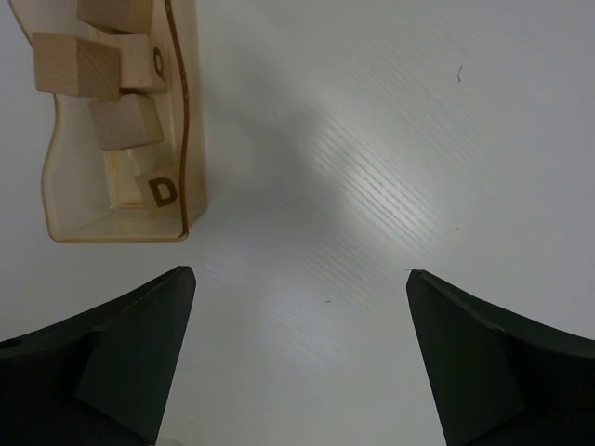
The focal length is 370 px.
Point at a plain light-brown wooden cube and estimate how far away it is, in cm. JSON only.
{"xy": [72, 65], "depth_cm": 18.6}
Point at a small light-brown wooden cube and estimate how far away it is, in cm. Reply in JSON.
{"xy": [110, 16], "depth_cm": 20.9}
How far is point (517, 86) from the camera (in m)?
0.25
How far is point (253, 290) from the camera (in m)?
0.28
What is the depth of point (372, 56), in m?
0.24
